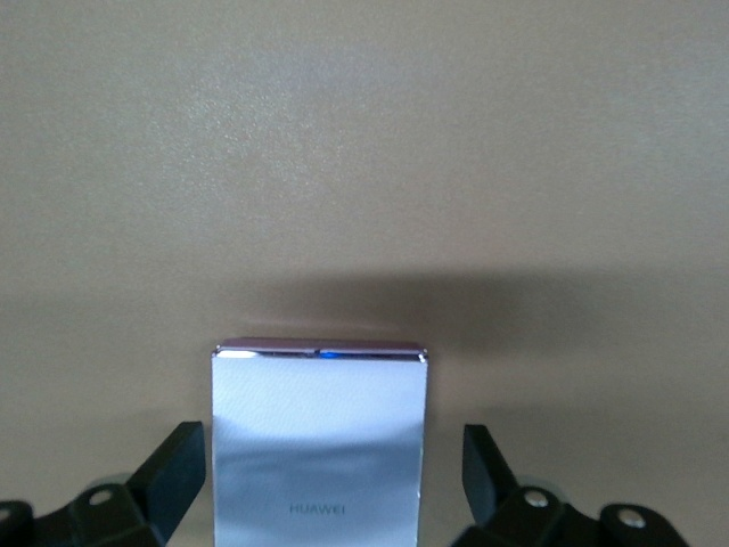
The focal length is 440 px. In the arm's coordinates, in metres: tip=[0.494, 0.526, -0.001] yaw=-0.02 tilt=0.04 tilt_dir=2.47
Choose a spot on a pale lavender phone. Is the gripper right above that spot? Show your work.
Pale lavender phone: at (319, 446)
Going straight down, the gripper lands at: (338, 435)
Error right in the image ≈ -0.005 m
Error up in the image ≈ 0.001 m
Image right, in the arm's axes = (cos(yaw), sin(yaw)) = (cos(-0.02), sin(-0.02)) = (1.000, -0.020)
Image up, in the arm's axes = (-sin(yaw), cos(yaw)) = (0.020, 1.000)
Move = error right × image right + error up × image up = -0.005 × (1.000, -0.020) + 0.001 × (0.020, 1.000) = (-0.005, 0.001) m
Target = tip + move = (0.494, 0.526) + (-0.005, 0.001) = (0.489, 0.527) m
Distance to move = √((-0.005)² + 0.001²) = 0.005 m
Lined up (within 0.02 m)? 0.005 < 0.02, so yes
